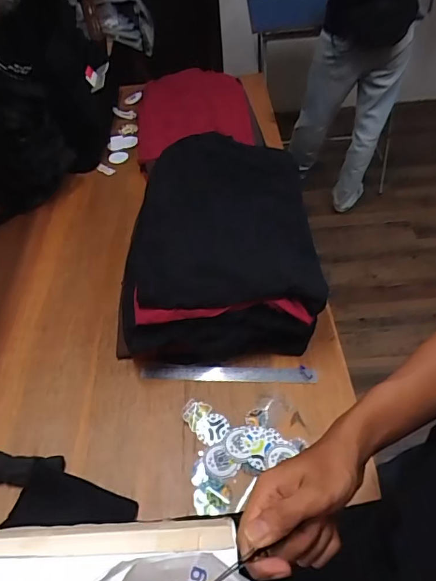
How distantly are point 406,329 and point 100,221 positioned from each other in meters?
1.301

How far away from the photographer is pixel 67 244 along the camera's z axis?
103.7 centimetres

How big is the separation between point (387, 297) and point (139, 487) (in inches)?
59.14

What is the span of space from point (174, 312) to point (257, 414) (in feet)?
0.752

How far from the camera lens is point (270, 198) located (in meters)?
0.963

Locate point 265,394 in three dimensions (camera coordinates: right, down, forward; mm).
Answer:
(85, 186, 787)

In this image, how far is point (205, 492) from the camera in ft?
2.245

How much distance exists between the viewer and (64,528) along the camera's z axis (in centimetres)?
52.7

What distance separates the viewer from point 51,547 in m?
0.503

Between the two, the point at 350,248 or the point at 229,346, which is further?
the point at 350,248

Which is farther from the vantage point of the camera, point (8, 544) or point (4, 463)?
point (4, 463)

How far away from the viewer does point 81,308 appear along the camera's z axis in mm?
935

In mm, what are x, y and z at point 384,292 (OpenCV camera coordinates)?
(727, 9, 1919)

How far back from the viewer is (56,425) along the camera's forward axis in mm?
774

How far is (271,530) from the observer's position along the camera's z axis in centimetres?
32.3

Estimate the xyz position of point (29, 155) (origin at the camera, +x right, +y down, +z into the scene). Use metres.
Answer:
(-0.446, -0.320, 1.038)

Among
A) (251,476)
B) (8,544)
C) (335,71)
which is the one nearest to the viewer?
(8,544)

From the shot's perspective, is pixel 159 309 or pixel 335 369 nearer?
pixel 159 309

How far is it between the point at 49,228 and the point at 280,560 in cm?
93.7

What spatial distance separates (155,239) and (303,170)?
158.5cm

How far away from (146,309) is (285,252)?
0.304 metres

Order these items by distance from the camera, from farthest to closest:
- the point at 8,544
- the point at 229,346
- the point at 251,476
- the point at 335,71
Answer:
the point at 335,71 → the point at 229,346 → the point at 251,476 → the point at 8,544

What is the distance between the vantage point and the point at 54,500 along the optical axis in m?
0.668
